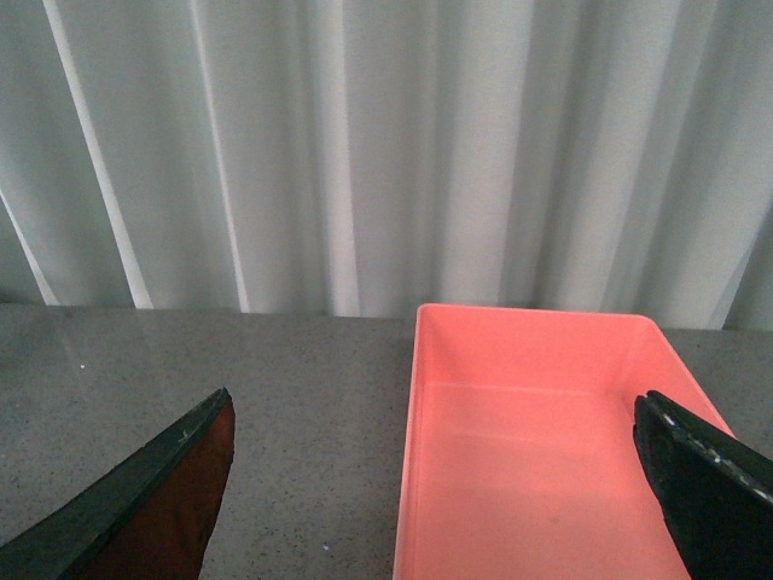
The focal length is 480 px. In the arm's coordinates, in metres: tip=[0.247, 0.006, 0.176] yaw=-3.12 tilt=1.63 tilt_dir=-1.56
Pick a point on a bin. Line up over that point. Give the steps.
Bin: pixel (532, 446)
Going straight down, the gripper lands: below the picture
Gap right in the picture ≈ 0.132 m
Gap up in the picture ≈ 0.280 m
Picture right, in the arm's axes = (cos(yaw), sin(yaw)) = (cos(-3.12), sin(-3.12)) = (-1.000, -0.022)
Picture up, in the arm's axes = (-sin(yaw), cos(yaw)) = (0.022, -1.000)
Move = gap right * picture right + gap up * picture up = 0.132 * (-1.000, -0.022) + 0.280 * (0.022, -1.000) = (-0.126, -0.283) m
Target = tip + move = (0.247, 0.006) + (-0.126, -0.283) = (0.121, -0.277) m
Distance to move = sqrt((-0.126)^2 + (-0.283)^2) = 0.310 m
Already lined up (within 0.02 m)? 0.310 >= 0.02, so no
